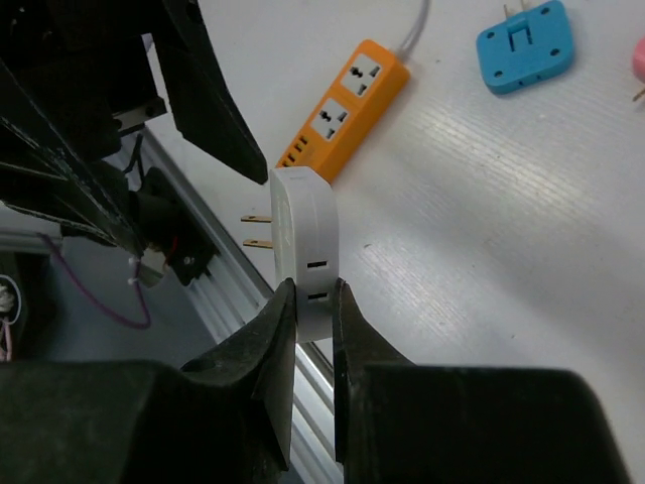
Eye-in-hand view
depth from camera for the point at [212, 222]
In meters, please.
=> 0.507 meters
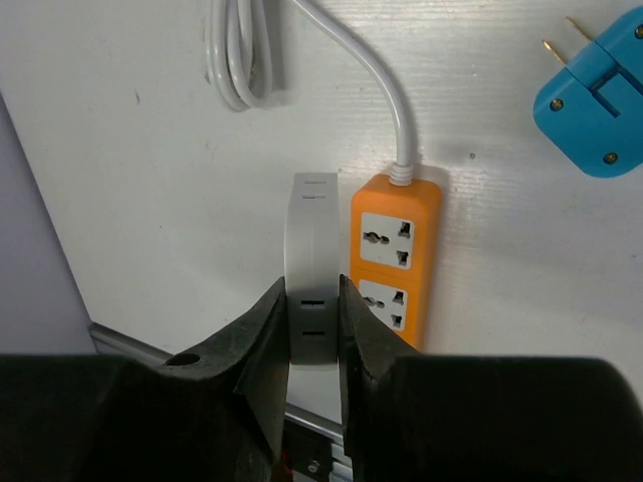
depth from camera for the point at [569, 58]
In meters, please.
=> 0.189 meters
